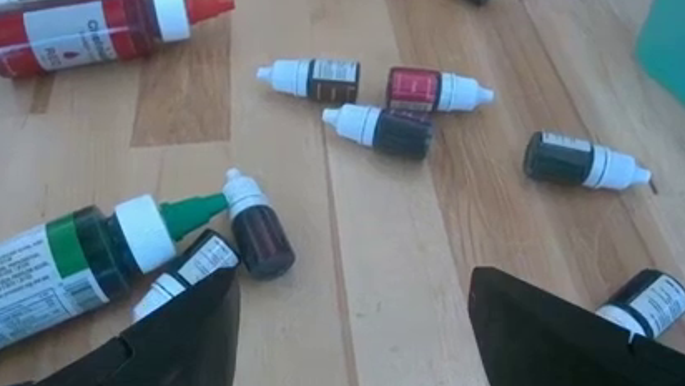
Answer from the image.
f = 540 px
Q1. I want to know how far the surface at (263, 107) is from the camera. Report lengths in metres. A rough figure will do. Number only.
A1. 0.26

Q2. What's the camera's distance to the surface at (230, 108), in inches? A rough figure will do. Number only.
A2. 10

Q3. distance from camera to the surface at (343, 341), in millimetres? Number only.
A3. 196

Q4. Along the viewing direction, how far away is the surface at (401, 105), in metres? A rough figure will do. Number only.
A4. 0.25

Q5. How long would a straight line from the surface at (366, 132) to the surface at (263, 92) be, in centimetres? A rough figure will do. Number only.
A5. 6

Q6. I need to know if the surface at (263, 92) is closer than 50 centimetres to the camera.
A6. Yes

